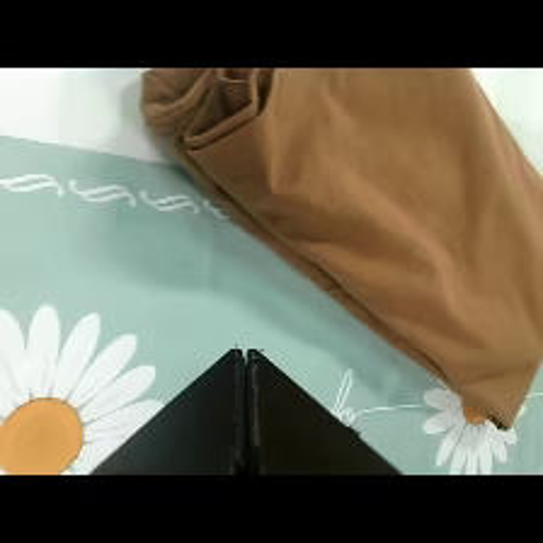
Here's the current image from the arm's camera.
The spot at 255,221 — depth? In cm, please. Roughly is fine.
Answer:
32
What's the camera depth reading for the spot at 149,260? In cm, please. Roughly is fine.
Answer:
29
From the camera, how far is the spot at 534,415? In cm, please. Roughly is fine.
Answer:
47
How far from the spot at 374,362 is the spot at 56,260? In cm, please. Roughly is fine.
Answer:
21
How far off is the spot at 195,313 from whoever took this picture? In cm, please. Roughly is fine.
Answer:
30
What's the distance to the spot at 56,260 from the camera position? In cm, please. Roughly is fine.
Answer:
26
